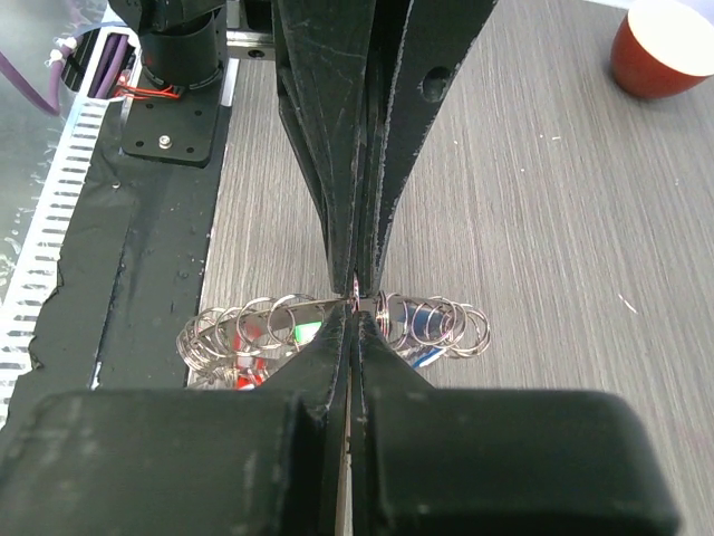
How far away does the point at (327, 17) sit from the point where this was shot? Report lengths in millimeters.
Estimated at 94 mm.
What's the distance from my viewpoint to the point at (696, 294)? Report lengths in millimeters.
It's about 419 mm away.
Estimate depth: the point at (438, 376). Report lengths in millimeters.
The camera is 336 mm from the point at (438, 376).
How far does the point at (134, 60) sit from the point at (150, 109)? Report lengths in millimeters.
My estimate is 66 mm.
